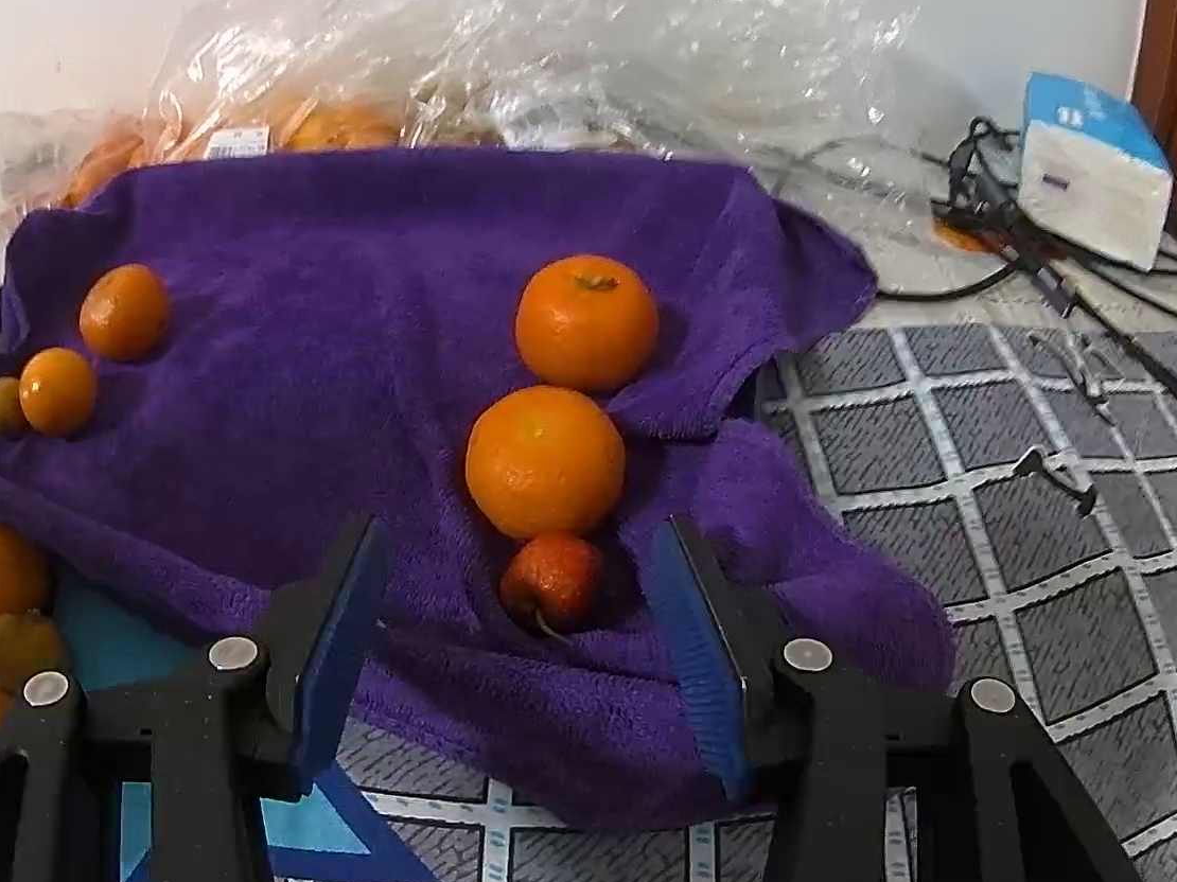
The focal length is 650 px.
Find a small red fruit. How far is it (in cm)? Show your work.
Position in the image: (552, 580)
Opposite edges: (534, 617), (573, 535)
Size in the image = √((573 − 534)² + (617 − 535)²) = 91 px
Real size ≈ 2.0 cm
Distance from the camera = focal length × real size / size in the image = 650 × 2.0 / 91 = 14.3 cm
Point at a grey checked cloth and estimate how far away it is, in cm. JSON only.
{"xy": [1038, 596], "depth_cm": 12.3}
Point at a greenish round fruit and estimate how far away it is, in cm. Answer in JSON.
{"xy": [1, 405], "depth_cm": 19.7}
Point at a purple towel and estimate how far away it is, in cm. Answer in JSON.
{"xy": [349, 299], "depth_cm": 24.9}
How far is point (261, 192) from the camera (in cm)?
29.5
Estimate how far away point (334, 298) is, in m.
0.250
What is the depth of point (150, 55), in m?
0.400
